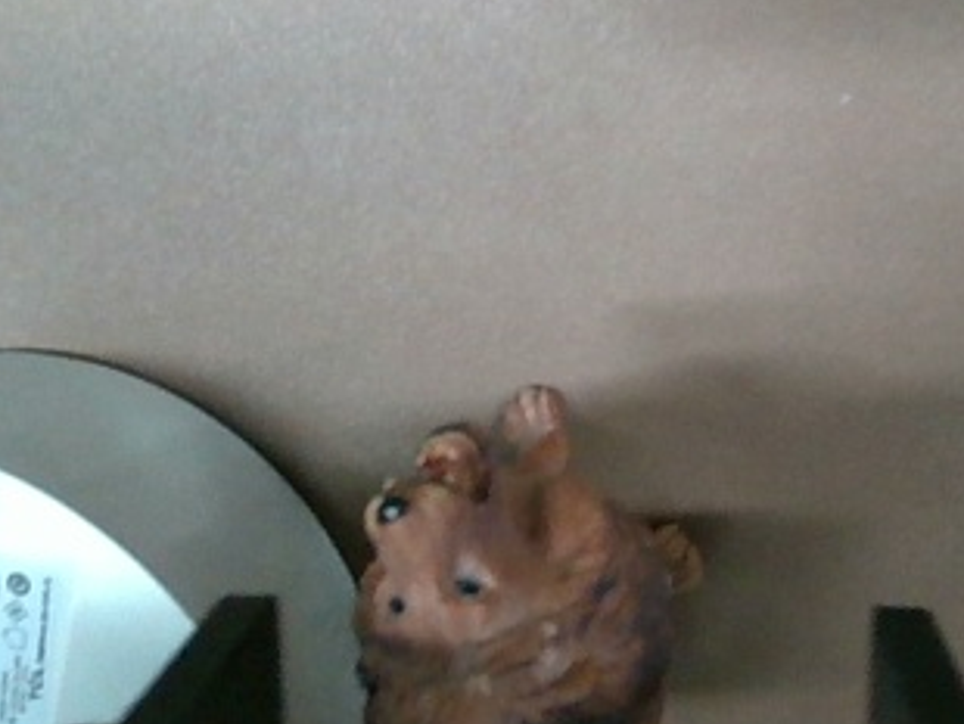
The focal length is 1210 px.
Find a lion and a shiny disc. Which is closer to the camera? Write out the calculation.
Lion: pixel (511, 632), depth ~ 11.7 cm
Shiny disc: pixel (20, 539), depth ~ 17.1 cm
Comparison: 11.7 < 17.1
Answer: lion
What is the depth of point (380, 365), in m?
0.19
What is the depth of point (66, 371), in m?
0.19
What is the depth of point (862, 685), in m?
0.19
